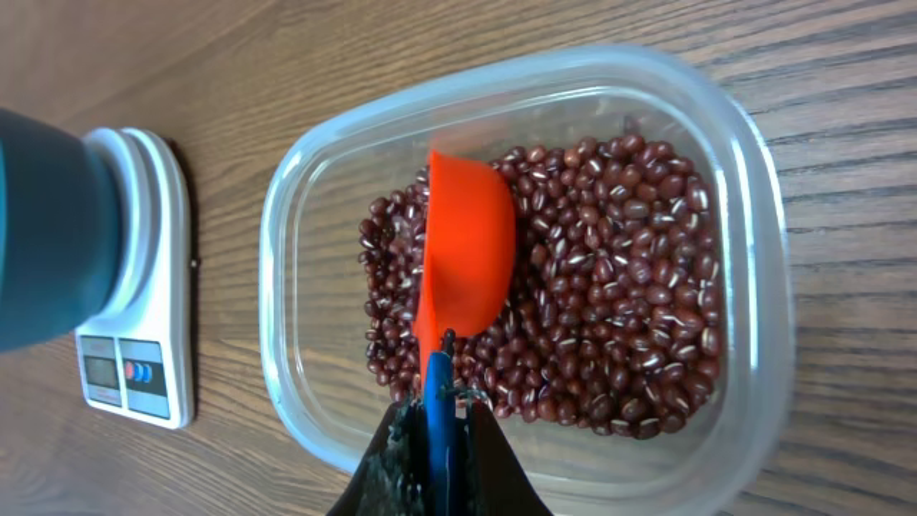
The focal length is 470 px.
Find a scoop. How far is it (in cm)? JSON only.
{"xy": [469, 248], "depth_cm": 14.3}
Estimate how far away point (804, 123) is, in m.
0.14
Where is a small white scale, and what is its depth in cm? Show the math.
Location: (135, 337)
Edge pixels: (131, 127), (135, 417)
Size in the image = √((135 - 131)² + (417 - 127)²) = 290 px
Real size ≈ 21.7 cm
Distance from the camera = focal length × real size / size in the image = 470 × 21.7 / 290 = 35.2 cm
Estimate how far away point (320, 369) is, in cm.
26.1
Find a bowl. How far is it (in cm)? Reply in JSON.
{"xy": [562, 95], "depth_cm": 11.9}
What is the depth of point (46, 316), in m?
0.28
